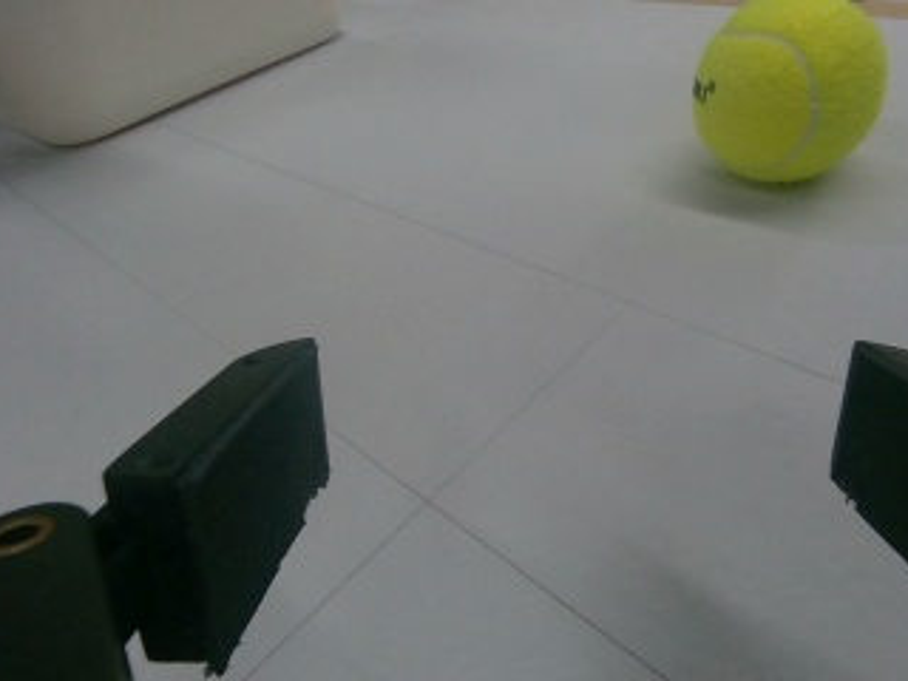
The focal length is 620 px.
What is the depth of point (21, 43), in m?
0.321
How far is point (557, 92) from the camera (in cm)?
34.3
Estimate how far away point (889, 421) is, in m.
0.083
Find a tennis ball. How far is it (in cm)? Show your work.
Position in the image: (790, 69)
Edge pixels: (693, 90), (883, 90)
Apparent span = 883 - 693 = 190 px
Actual span ≈ 6.2 cm
Depth = focal length · actual span / apparent span = 620 · 6.2 / 190 = 20.2 cm
